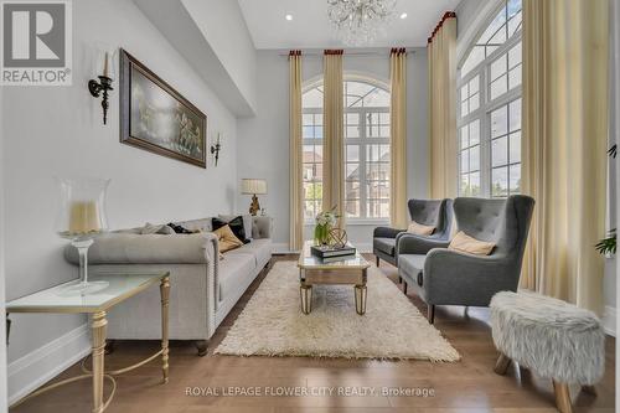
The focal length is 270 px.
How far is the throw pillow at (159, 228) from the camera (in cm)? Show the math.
Edge pixels: (139, 229), (174, 230)
Actual size ≈ 27.0 cm
Apparent size = √((174 − 139)² + (230 − 229)²) = 35 px
Depth = focal length × actual size / apparent size = 270 × 27.0 / 35 = 208.3 cm
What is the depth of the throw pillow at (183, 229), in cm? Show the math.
Edge pixels: (167, 225), (194, 233)
Actual size ≈ 26.2 cm
Apparent size = √((194 − 167)² + (233 − 225)²) = 28 px
Depth = focal length × actual size / apparent size = 270 × 26.2 / 28 = 252.6 cm
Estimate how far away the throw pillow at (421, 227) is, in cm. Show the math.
Edge pixels: (407, 226), (433, 231)
Actual size ≈ 35.2 cm
Apparent size = √((433 − 407)² + (231 − 226)²) = 26 px
Depth = focal length × actual size / apparent size = 270 × 35.2 / 26 = 365.5 cm
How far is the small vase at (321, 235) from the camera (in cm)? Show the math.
Edge pixels: (318, 223), (318, 244)
Actual size ≈ 22.1 cm
Apparent size = 244 − 223 = 21 px
Depth = focal length × actual size / apparent size = 270 × 22.1 / 21 = 284.1 cm
